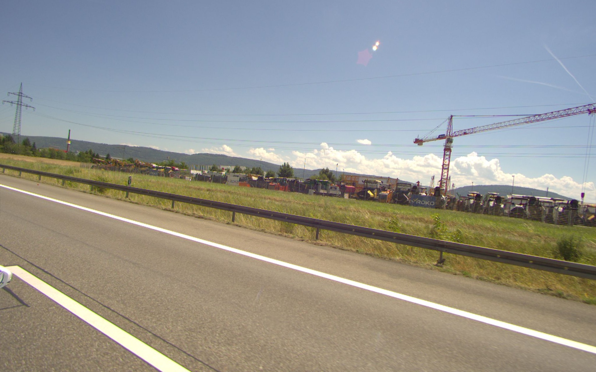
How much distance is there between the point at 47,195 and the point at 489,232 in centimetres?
1966

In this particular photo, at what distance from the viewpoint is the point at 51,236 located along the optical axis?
6365 mm

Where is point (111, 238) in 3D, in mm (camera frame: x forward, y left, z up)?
(6894, 4236, -952)

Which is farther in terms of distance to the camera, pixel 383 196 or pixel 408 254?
pixel 383 196

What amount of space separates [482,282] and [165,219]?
10146 millimetres

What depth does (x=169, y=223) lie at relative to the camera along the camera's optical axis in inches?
402

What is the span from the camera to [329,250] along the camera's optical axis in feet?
29.6

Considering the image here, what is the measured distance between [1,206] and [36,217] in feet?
7.41

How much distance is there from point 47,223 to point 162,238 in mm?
2972

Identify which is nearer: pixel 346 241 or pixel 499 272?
pixel 499 272

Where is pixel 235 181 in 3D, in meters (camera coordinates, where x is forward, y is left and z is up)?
(64.38, 13.47, 2.69)

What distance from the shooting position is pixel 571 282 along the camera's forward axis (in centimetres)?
908

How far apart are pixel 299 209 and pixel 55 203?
33.3 feet

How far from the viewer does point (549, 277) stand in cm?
941

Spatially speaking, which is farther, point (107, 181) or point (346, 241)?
point (107, 181)

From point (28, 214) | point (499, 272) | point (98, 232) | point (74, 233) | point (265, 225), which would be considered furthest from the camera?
point (265, 225)

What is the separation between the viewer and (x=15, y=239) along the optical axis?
5743 millimetres

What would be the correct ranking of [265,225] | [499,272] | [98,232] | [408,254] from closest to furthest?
[98,232] < [499,272] < [408,254] < [265,225]

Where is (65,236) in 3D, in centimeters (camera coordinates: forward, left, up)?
(647, 495, -86)

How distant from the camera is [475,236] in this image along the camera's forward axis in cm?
1176

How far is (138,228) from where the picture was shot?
339 inches

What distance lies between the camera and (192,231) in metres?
9.25

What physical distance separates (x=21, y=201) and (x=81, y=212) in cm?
300
